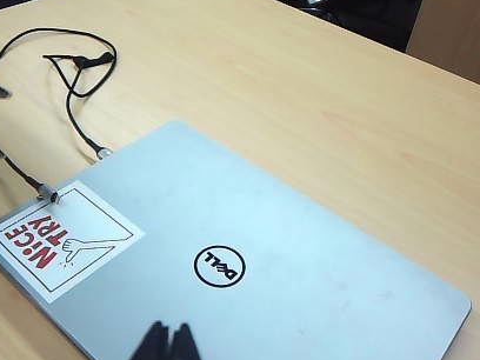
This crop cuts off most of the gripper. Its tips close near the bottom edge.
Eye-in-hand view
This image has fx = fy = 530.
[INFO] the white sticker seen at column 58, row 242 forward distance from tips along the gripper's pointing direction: 25.1 cm
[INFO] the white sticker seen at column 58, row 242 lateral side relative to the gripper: Left
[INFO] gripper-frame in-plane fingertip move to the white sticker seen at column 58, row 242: Left 12.6 cm, down 20.9 cm
